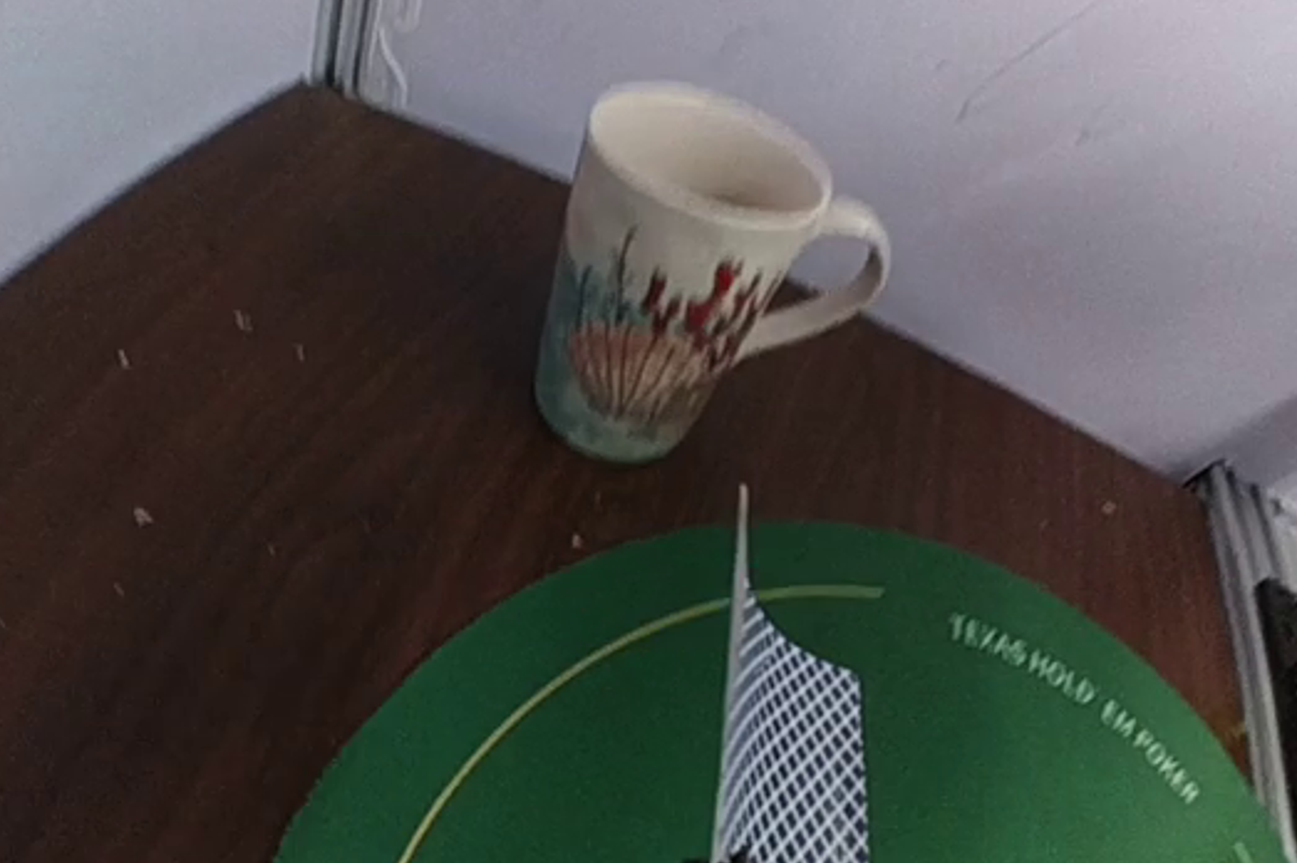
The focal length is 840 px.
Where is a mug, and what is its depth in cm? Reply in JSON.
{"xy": [698, 214], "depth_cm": 25.8}
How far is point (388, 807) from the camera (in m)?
0.235
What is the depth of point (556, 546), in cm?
32.4
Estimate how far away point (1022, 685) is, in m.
0.357
